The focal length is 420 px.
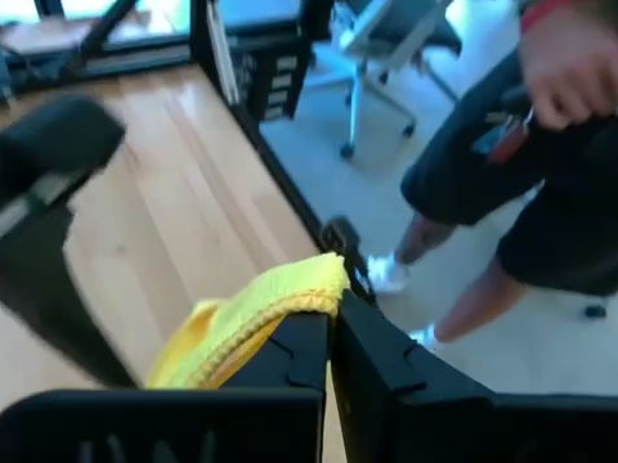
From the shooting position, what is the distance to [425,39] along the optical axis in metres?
1.539

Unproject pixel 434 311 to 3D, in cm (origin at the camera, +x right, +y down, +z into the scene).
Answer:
(44.5, 28.7, 149.8)

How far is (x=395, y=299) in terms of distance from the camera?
1492mm

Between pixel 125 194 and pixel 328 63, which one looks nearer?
pixel 125 194

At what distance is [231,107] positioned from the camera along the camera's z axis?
0.718 m

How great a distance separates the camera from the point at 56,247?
5.86 inches

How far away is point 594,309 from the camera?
159.4cm

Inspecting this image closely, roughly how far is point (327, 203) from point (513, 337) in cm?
83.3

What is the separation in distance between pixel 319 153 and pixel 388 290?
70.7 centimetres

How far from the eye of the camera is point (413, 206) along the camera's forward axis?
102.3 centimetres

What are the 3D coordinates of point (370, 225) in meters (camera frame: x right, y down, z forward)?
(0.244, -0.023, 1.695)

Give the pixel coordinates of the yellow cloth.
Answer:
[252,315]

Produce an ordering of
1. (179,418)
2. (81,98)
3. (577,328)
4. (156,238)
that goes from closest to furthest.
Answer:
(179,418)
(81,98)
(156,238)
(577,328)

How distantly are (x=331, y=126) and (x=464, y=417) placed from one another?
6.534ft

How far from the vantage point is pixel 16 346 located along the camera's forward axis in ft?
1.422

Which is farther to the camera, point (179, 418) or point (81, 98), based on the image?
point (81, 98)

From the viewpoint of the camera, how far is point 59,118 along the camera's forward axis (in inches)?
5.87

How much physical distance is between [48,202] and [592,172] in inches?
29.62
